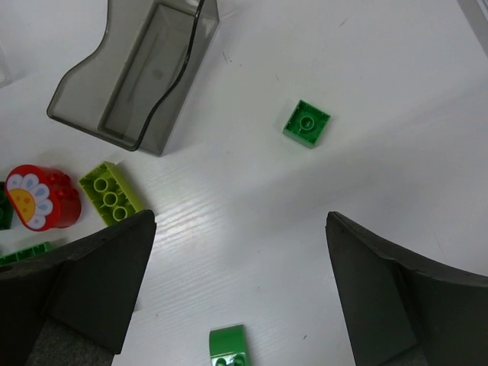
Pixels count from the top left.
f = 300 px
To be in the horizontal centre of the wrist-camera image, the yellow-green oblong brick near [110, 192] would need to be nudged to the right.
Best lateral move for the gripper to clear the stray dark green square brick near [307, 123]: left.
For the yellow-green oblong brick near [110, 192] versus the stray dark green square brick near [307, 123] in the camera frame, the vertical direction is down.
